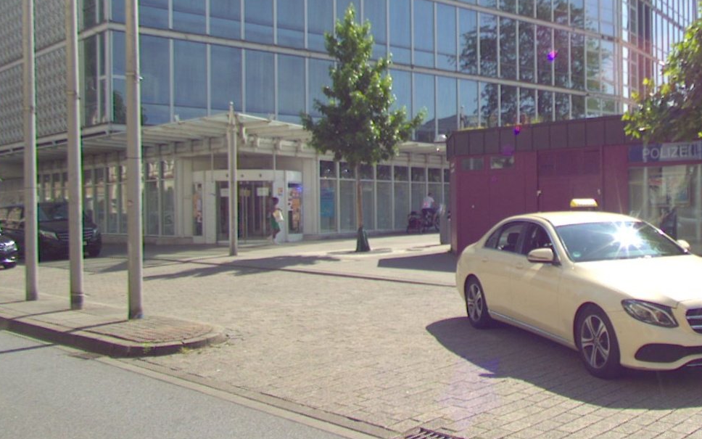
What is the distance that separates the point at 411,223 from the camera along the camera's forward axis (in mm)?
33435

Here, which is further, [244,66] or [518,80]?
[518,80]

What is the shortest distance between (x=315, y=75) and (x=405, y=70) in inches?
214

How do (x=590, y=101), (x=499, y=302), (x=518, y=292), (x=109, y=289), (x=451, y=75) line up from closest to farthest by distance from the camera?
1. (x=518, y=292)
2. (x=499, y=302)
3. (x=109, y=289)
4. (x=451, y=75)
5. (x=590, y=101)

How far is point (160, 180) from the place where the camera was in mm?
31138

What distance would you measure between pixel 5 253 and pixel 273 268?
326 inches

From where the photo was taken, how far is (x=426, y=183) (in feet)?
119

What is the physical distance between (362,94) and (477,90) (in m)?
22.9

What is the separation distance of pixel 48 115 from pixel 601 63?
36276mm

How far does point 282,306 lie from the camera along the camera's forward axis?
12.0m

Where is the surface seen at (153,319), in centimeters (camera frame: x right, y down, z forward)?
(-270, 135, 1072)

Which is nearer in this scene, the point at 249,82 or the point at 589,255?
the point at 589,255

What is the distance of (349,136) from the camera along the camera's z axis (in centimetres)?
2151

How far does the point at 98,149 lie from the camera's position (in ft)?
101

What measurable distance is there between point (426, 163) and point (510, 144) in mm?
18462

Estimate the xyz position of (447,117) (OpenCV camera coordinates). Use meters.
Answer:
(5.72, -5.90, 42.58)

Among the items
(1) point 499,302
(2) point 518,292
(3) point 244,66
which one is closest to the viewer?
(2) point 518,292

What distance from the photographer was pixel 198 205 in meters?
28.9

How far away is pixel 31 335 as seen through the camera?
1033 cm

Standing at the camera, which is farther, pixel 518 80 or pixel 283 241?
pixel 518 80

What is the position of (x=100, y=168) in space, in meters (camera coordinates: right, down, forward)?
(-11.30, -2.31, 35.62)

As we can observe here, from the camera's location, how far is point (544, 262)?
7.29 m

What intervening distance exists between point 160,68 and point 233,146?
13.4 meters
